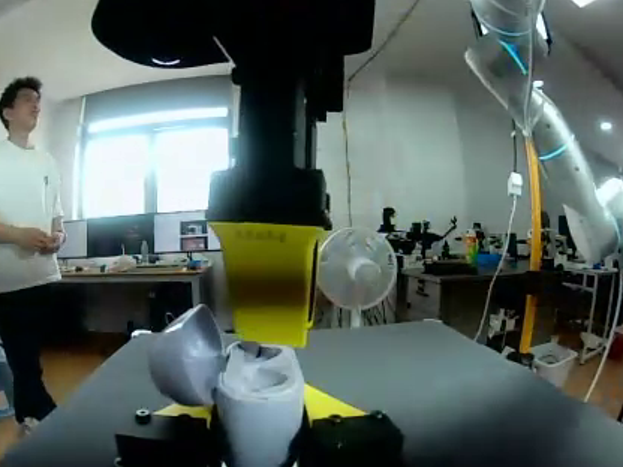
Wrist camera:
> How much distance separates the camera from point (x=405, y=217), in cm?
293.6 centimetres
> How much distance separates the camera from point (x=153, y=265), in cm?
210.9 centimetres
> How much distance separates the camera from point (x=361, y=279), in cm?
110.8 centimetres
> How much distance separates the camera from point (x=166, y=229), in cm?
235.7 centimetres
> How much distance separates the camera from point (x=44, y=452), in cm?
16.3 centimetres
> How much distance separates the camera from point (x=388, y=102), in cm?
293.0 centimetres
